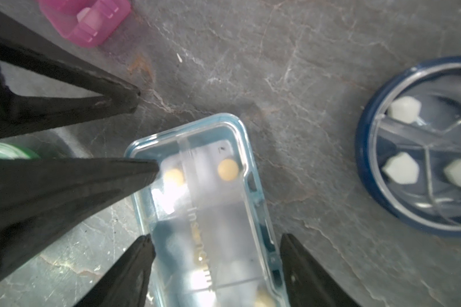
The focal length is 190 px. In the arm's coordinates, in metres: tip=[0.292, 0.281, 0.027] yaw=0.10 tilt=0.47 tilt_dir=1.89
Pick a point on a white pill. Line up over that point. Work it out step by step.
White pill: at (401, 168)
Where the gripper would land: (218, 236)
Error right in the picture ≈ 0.090 m
Error up in the picture ≈ 0.036 m
Picture right, in the arm's axes = (cos(yaw), sin(yaw)) = (cos(0.10), sin(0.10)) = (0.995, 0.100)
Picture up, in the arm's axes = (-sin(yaw), cos(yaw)) = (-0.100, 0.995)
Move = error right × picture right + error up × picture up = 0.090 × (0.995, 0.100) + 0.036 × (-0.100, 0.995) = (0.086, 0.045) m
New position = tip + move = (0.292, 0.281) + (0.086, 0.045) = (0.378, 0.326) m
Length of the move = √(0.086² + 0.045²) = 0.097 m
Already lined up (within 0.02 m)? 0.097 ≥ 0.02, so no
